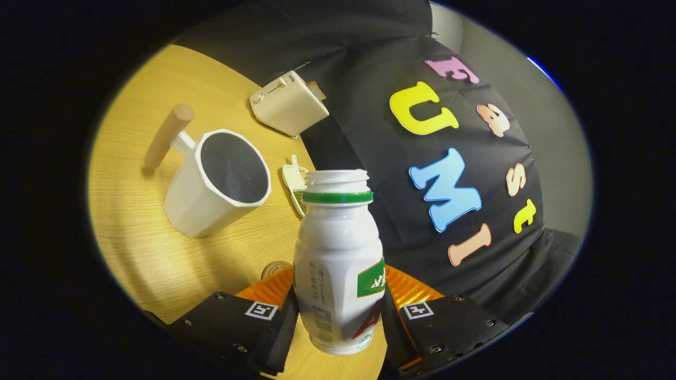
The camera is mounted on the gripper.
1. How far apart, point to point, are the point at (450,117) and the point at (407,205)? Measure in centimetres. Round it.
About 52 cm.
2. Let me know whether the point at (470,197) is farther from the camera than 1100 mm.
No.
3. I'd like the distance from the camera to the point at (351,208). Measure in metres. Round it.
About 0.09 m.
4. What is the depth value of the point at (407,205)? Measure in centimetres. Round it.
About 68 cm.
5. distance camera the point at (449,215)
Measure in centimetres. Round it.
About 64 cm.
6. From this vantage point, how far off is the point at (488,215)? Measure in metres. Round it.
About 0.60 m.
